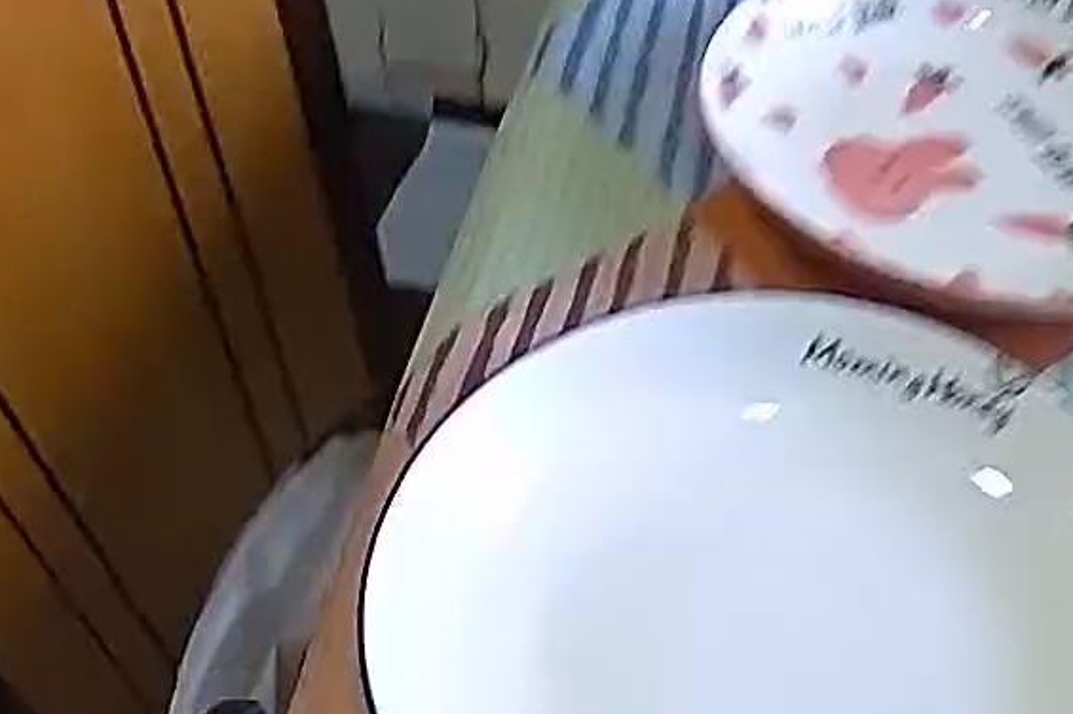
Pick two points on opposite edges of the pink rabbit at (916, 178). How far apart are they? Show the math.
True size ≈ 5.3 cm
Endpoints: (827, 181), (979, 177)
Size in the image = √((979 - 827)² + (181 - 177)²) = 152 px
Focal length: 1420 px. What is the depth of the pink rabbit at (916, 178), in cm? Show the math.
Distance = focal length × true size / size in the image = 1420 × 5.3 / 152 = 49.5 cm
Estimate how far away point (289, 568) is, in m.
0.711
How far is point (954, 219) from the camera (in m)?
0.460
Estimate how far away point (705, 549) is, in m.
0.370
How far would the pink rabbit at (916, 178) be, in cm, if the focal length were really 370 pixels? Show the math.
Distance = focal length × true size / size in the image = 370 × 5.3 / 152 = 12.9 cm
